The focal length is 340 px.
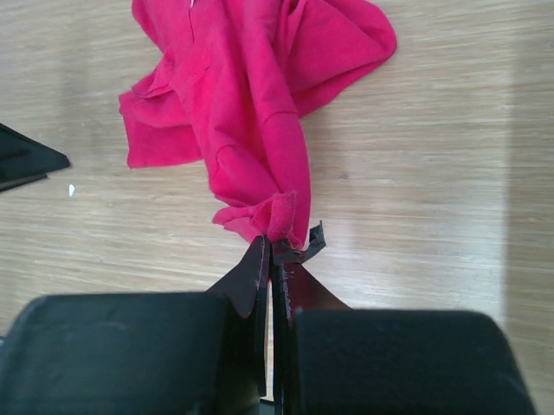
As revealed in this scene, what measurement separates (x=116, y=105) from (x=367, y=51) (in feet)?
1.034

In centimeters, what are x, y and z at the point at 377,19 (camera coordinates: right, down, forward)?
(9.2, -17.4, 31.2)

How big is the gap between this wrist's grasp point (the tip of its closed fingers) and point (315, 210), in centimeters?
20.6

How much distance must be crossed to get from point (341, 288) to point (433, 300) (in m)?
0.085

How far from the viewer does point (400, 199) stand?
1.062ft

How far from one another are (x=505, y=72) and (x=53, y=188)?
0.550 m

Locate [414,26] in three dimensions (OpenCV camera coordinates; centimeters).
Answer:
(12.9, -17.2, 32.0)

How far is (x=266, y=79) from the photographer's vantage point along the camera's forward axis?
25.7 cm

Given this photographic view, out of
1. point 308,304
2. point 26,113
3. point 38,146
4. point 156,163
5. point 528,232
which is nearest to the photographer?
point 308,304

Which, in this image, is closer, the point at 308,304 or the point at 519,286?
the point at 308,304

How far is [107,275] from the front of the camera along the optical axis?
43.7 centimetres

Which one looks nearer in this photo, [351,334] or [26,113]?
[351,334]

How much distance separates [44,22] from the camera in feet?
1.556

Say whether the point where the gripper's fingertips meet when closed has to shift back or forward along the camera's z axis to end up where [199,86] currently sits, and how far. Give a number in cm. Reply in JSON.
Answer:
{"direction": "forward", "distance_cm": 14.9}

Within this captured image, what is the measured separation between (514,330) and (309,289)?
0.296 metres

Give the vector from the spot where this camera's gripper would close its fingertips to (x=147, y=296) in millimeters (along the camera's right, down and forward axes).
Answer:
(-11, -9, -115)

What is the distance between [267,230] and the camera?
13.9 centimetres

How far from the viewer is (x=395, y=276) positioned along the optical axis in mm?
325

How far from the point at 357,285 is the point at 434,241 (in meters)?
0.084

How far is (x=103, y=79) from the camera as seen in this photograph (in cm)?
44.0

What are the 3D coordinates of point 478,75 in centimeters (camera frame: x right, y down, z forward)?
(18.0, -11.9, 30.2)

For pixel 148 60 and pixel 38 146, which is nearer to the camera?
pixel 38 146

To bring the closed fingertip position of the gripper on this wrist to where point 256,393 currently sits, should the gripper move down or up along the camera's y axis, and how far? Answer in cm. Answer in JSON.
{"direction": "down", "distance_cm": 2.4}

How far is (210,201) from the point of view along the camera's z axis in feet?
1.277

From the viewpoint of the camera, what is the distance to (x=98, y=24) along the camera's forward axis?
443 millimetres

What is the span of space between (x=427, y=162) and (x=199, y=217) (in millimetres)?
249

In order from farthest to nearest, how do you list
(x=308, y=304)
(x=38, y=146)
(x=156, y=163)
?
(x=156, y=163) > (x=38, y=146) > (x=308, y=304)
